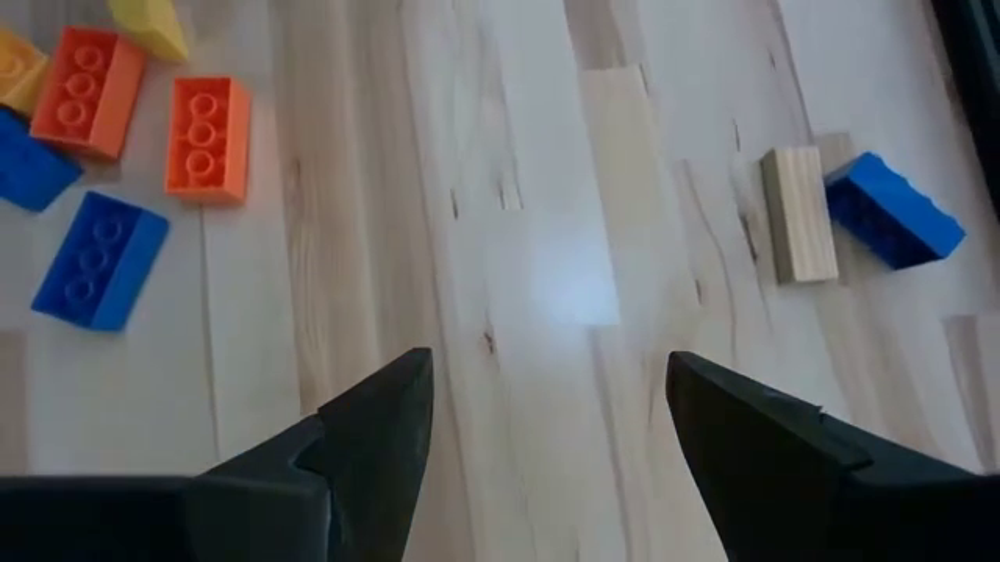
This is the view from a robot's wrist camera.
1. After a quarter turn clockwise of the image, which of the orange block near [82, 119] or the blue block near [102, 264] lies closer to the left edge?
the blue block
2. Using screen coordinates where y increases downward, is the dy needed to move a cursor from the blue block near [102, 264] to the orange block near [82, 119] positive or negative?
negative
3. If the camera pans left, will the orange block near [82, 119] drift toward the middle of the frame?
yes
